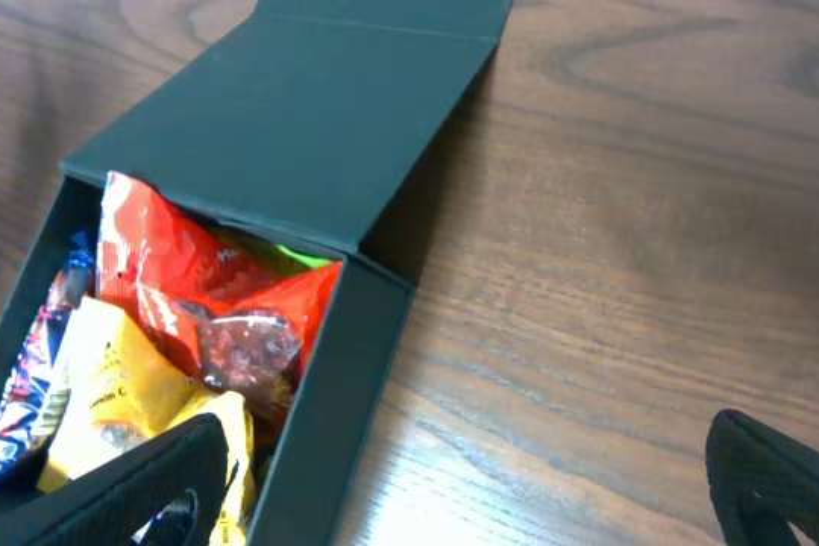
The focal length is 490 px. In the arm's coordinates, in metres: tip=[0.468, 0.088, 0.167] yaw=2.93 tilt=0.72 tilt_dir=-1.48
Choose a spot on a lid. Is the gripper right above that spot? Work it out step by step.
Lid: pixel (276, 138)
Going straight down, the gripper lands at: (545, 419)
Error right in the picture ≈ -0.136 m
Error up in the picture ≈ 0.149 m
Picture right, in the arm's axes = (cos(yaw), sin(yaw)) = (cos(2.93), sin(2.93)) = (-0.978, 0.210)
Picture up, in the arm's axes = (-sin(yaw), cos(yaw)) = (-0.210, -0.978)
Move = error right × picture right + error up × picture up = -0.136 × (-0.978, 0.210) + 0.149 × (-0.210, -0.978) = (0.102, -0.174) m
Target = tip + move = (0.468, 0.088) + (0.102, -0.174) = (0.570, -0.086) m
Distance to move = √(0.102² + (-0.174)²) = 0.202 m
Lined up (within 0.02 m)? 0.202 ≥ 0.02, so no
